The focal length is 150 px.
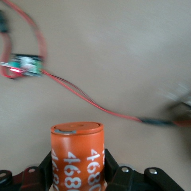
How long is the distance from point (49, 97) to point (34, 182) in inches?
7.39

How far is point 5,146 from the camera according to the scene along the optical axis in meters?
0.28

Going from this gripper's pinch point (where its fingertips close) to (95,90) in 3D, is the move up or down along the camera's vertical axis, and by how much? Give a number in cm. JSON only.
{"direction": "up", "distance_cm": 7.3}

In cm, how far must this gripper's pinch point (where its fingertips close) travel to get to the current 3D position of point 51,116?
13.1

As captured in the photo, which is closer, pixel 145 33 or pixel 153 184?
pixel 153 184

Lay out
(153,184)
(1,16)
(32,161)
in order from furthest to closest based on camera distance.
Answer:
(32,161) → (1,16) → (153,184)

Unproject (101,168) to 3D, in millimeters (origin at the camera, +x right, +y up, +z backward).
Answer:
(5, -60, -125)

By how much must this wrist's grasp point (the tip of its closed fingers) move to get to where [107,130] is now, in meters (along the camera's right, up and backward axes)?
(0.037, 0.003, -0.113)

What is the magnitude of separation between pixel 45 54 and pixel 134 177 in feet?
0.76

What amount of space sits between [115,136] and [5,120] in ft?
0.67

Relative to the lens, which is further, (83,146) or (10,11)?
(10,11)

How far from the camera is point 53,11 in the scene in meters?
0.26

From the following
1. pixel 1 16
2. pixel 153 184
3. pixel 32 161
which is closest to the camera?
pixel 153 184

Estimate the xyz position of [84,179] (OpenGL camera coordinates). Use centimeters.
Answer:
(-0.9, -6.4, -11.5)

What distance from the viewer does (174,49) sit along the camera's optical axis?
0.26m

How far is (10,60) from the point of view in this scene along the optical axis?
262 mm

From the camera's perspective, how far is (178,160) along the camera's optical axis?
27.9 cm

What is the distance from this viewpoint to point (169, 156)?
27.9 cm

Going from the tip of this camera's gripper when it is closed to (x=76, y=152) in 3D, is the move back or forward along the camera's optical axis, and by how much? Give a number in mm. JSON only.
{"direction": "back", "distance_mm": 49}

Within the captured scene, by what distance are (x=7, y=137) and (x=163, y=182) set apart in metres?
0.28

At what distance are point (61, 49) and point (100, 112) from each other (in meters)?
0.13

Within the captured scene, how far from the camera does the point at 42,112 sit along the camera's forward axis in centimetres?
27.4

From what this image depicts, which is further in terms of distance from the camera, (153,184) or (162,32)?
(162,32)

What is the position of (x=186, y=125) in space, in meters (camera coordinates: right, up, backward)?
(0.159, -0.053, -0.272)

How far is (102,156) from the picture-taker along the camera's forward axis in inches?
5.06

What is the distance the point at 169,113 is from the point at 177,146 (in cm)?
6.2

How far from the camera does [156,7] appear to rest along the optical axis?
254mm
